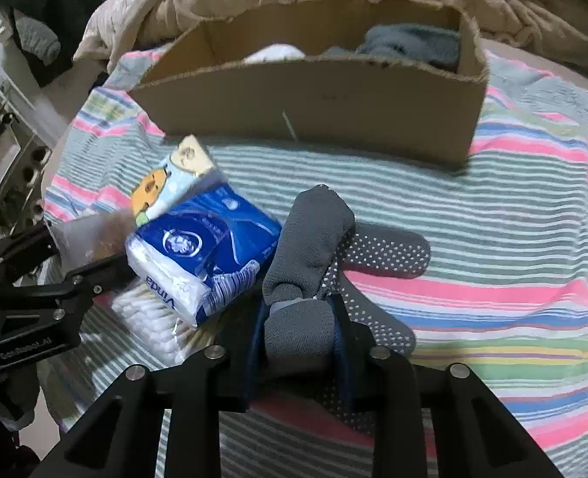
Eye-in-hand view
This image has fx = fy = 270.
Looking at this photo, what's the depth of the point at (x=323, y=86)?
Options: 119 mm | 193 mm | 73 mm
119 mm
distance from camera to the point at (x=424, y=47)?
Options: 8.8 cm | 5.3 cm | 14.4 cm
14.4 cm
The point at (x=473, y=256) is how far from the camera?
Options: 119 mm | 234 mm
119 mm
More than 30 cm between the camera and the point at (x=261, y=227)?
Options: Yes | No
No
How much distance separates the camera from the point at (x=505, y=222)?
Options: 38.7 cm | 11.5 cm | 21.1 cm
11.5 cm
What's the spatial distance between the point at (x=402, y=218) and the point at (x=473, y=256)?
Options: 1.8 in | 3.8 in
1.8 in
